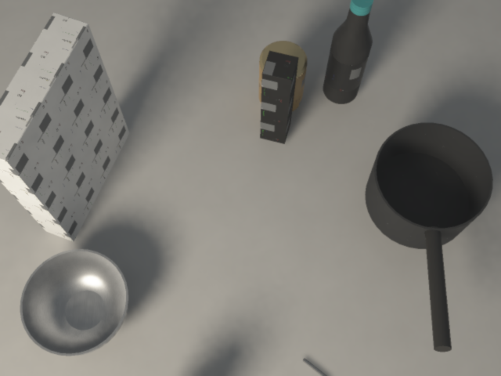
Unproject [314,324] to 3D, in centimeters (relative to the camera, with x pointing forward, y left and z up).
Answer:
(92.2, -9.3, -19.9)

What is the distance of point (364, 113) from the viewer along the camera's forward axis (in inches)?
41.65

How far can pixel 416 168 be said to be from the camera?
1.014m

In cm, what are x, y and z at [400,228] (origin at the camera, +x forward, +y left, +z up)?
(91.5, -21.7, -5.8)

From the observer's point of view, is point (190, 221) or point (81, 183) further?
point (190, 221)

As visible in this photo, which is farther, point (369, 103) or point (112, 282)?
point (369, 103)

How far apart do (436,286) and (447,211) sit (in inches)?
7.49

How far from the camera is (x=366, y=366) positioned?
89.9 cm

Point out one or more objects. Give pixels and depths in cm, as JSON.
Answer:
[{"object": "box", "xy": [277, 95], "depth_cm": 90.4}]

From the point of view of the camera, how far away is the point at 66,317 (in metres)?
0.922

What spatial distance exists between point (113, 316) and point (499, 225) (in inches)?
23.62

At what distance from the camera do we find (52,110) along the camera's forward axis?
0.765m

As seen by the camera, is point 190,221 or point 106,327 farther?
point 190,221

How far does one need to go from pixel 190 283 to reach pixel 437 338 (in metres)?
0.361

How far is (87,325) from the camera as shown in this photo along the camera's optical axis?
91.7cm

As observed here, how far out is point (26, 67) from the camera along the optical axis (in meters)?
0.752

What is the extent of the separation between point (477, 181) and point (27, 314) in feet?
2.242

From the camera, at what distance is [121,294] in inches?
35.90
